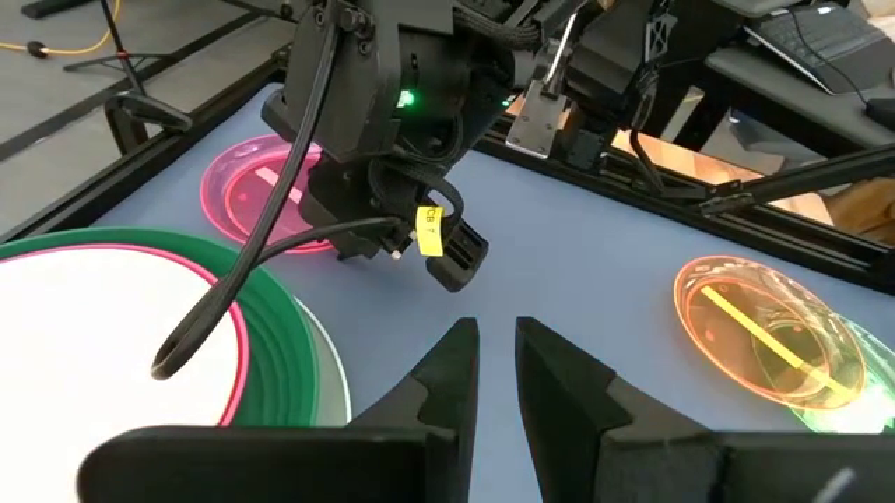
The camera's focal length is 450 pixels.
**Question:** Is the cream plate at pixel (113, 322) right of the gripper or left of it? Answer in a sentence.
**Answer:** To center on the cream plate at pixel (113, 322), the arm must translate left.

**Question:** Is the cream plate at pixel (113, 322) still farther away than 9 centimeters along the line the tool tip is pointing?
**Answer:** yes

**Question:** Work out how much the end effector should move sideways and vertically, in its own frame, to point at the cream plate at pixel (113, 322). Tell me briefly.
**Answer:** Go 21.8 centimeters to the left and 7.7 centimeters down.

